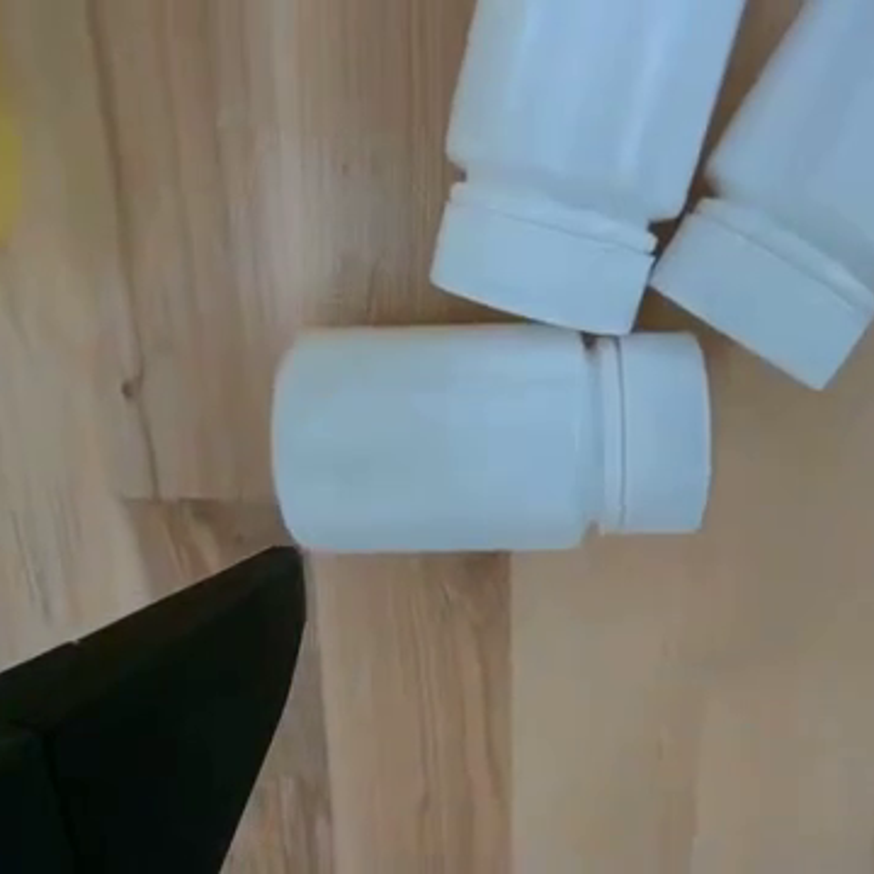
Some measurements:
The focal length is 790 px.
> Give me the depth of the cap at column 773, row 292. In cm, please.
12cm
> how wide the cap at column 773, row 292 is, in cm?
2cm
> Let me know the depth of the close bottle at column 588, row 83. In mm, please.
111mm
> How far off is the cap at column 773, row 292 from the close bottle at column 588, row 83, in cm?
4cm
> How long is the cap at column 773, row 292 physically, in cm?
3cm
